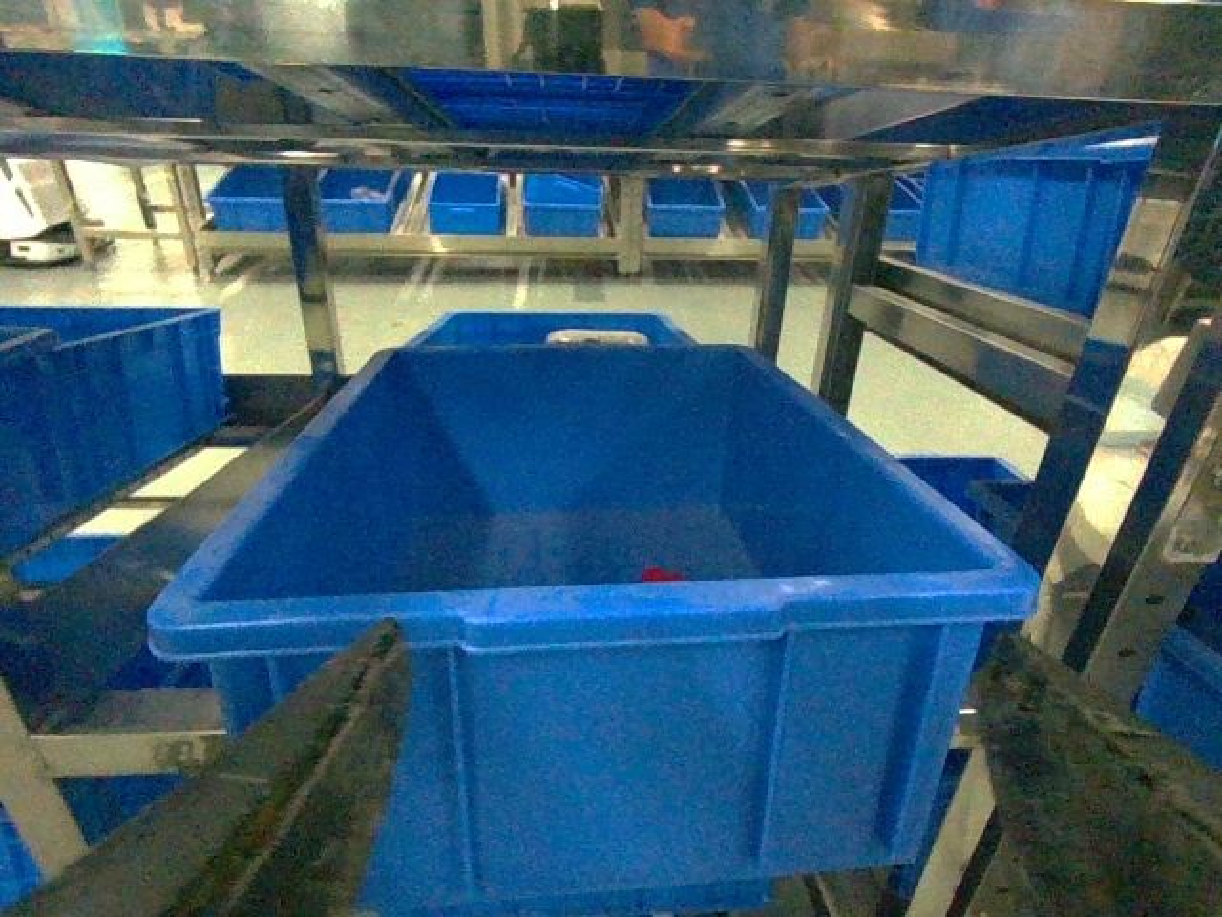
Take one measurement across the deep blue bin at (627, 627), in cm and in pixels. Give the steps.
Physical span ≈ 32.2 cm
Endpoints: (151, 634), (986, 623)
Apparent span = √((986 - 151)² + (634 - 623)²) = 835 px
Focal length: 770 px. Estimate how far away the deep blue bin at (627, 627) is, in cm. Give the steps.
Depth = focal length × physical span / apparent span = 770 × 32.2 / 835 = 29.7 cm
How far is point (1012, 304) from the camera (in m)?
0.77
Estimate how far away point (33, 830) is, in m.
0.49
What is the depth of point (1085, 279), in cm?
78.2
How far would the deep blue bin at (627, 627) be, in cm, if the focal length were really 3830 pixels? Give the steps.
Depth = focal length × physical span / apparent span = 3830 × 32.2 / 835 = 147.7 cm
